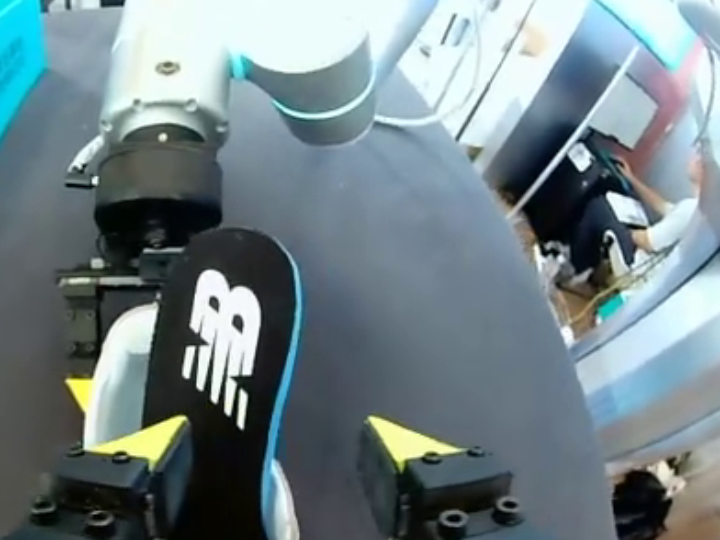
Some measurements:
what is distance of the spot at <39, 37> to the camera
The spot at <39, 37> appears at a camera distance of 0.328 m.
What's the z-distance of the spot at <70, 281> from the camera?
The estimated depth of the spot at <70, 281> from the camera is 0.186 m.
How much extra depth does the spot at <504, 460> have over the spot at <353, 485>?
Behind the spot at <353, 485>, at a greater camera distance, sits the spot at <504, 460>, by 0.058 m.
Which is more close to camera, the spot at <179, 157> or the spot at <305, 111>?
Of the spot at <179, 157> and the spot at <305, 111>, the lower depth value goes to the spot at <179, 157>.
Where along the depth axis is the spot at <155, 28>, counting from the camera?
The camera sees the spot at <155, 28> at a depth of 0.209 m.
what is distance between the spot at <155, 28> and the spot at <504, 460>
The actual distance between the spot at <155, 28> and the spot at <504, 460> is close to 0.448 m.
Any idea how far the spot at <353, 485> is from the spot at <39, 37>?
The spot at <39, 37> lies at a distance from the spot at <353, 485> of about 0.652 m.
how far apart the spot at <305, 111> and the spot at <179, 157>
The vector from the spot at <305, 111> to the spot at <179, 157> has a length of 0.173 m.
